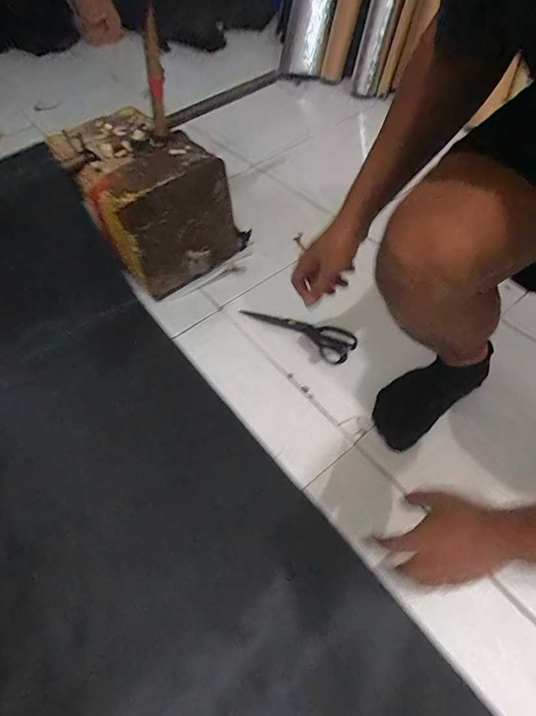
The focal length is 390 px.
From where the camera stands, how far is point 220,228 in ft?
2.767

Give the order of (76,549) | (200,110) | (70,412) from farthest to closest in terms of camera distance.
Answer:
(200,110), (70,412), (76,549)

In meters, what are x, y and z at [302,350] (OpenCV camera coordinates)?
(0.066, -0.014, 0.747)

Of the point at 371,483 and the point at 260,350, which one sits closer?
the point at 371,483

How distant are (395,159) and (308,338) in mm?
369

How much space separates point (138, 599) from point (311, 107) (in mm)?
1638

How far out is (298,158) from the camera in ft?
3.757

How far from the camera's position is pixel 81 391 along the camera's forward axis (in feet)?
2.436

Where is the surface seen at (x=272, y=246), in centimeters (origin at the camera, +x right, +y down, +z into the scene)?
(1.0, -26.6, 92.8)

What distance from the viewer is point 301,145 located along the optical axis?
3.816 ft

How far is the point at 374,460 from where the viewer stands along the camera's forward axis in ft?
2.053

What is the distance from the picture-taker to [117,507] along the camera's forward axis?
68.8 centimetres

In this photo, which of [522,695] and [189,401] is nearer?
[522,695]

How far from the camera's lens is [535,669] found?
47.4 cm

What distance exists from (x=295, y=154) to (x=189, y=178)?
21.65 inches

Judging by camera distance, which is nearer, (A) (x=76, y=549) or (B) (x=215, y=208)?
(A) (x=76, y=549)

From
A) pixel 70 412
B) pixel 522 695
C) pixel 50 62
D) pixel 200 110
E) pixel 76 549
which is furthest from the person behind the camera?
pixel 50 62

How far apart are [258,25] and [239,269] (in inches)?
70.88

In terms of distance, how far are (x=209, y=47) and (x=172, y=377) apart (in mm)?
1581

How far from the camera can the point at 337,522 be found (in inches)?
22.69

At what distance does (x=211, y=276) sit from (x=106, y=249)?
234 millimetres

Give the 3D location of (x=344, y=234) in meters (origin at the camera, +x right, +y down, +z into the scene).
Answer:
(0.098, -0.157, 0.495)

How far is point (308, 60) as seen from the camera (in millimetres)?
1428
